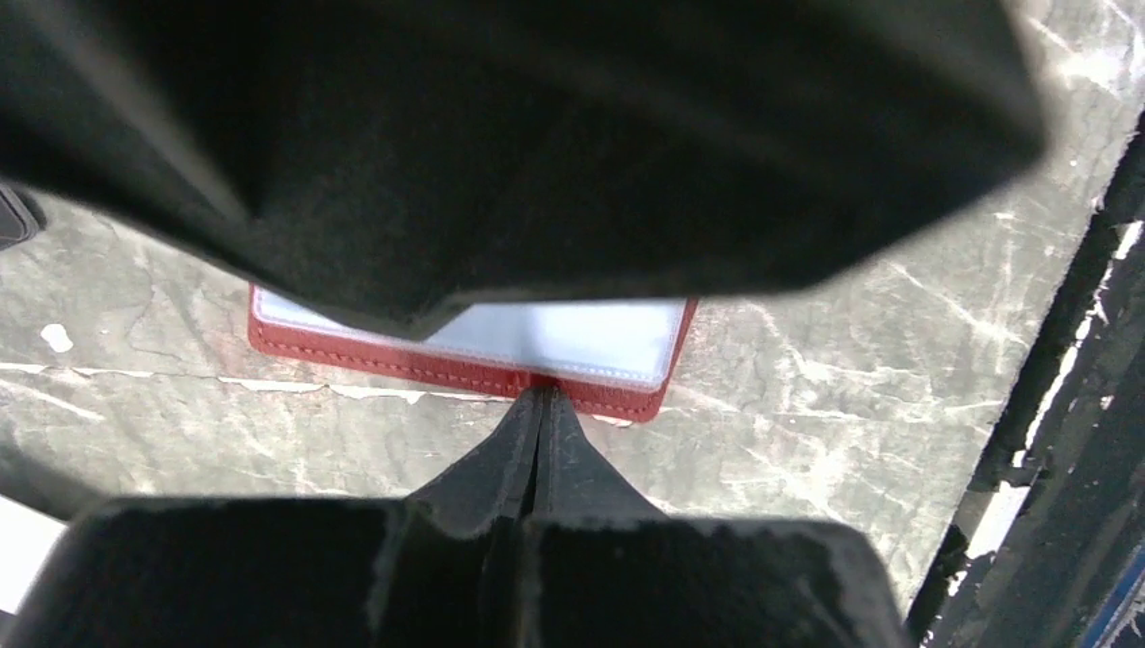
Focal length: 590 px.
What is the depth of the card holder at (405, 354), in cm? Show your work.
True span ≈ 10.6 cm
Edges: (253, 348), (677, 362)
Span in the image = √((677 - 253)² + (362 - 348)²) = 424 px
Distance = focal length × true span / span in the image = 590 × 10.6 / 424 = 14.8 cm
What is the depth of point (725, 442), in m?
0.167
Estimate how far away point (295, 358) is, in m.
0.144
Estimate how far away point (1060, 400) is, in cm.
16.9
